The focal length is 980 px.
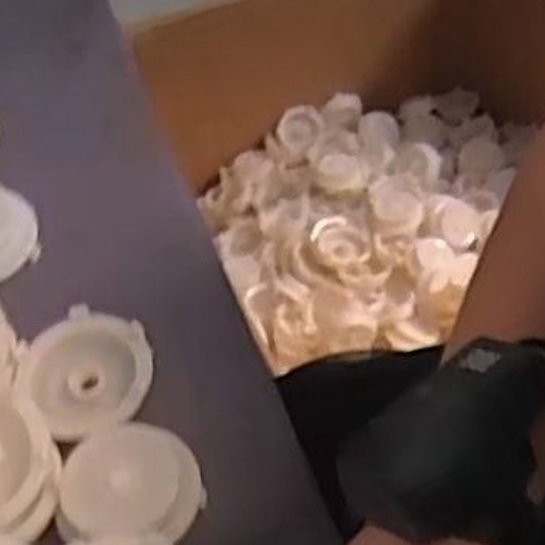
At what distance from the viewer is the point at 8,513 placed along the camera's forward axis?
0.359 metres

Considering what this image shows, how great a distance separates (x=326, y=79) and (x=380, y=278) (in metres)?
0.308

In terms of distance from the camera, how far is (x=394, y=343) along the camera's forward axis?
0.927 metres

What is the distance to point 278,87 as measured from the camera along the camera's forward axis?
3.706 feet

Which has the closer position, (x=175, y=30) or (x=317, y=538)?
(x=317, y=538)

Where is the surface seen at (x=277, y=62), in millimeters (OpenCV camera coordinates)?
(6, -232, 1090)

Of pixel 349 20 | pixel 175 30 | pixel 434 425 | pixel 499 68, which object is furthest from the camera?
pixel 499 68

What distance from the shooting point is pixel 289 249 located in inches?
39.61

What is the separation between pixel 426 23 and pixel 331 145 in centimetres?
18.8

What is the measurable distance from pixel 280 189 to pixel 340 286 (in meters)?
0.217

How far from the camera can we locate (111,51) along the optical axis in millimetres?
565

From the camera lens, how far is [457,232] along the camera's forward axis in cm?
96.6

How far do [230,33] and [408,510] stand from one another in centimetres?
81.1

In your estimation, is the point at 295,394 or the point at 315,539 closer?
the point at 315,539

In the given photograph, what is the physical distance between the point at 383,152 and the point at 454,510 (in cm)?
89.1

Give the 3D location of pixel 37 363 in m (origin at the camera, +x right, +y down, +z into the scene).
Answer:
(-0.095, 0.037, 0.411)

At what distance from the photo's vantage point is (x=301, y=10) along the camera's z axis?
40.67 inches

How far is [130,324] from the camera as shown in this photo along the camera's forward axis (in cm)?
41.0

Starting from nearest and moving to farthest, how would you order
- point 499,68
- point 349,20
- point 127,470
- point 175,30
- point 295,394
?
point 127,470, point 295,394, point 175,30, point 349,20, point 499,68

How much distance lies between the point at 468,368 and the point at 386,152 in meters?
0.863

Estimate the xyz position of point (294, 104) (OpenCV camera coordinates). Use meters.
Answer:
(0.026, -0.198, 1.161)

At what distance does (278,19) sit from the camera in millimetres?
1030

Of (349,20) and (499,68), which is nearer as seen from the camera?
(349,20)
